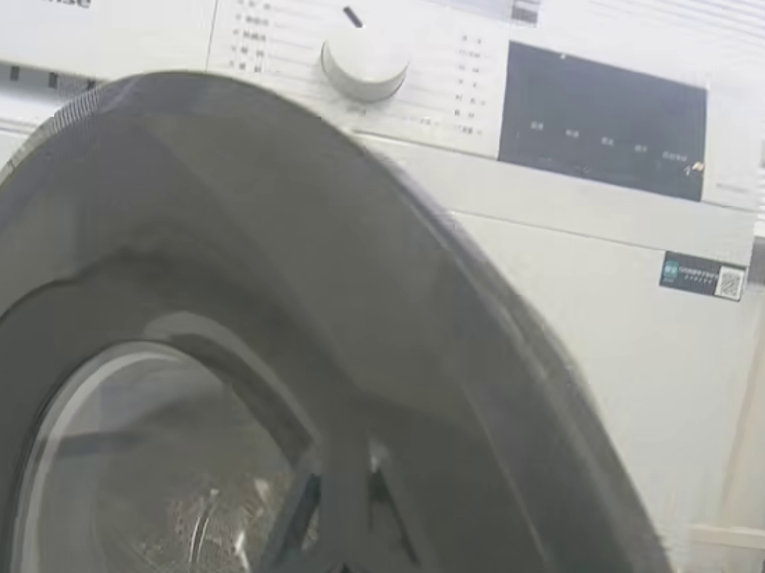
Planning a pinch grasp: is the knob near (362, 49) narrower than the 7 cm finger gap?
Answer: Yep
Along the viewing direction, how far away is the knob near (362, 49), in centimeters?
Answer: 41.3
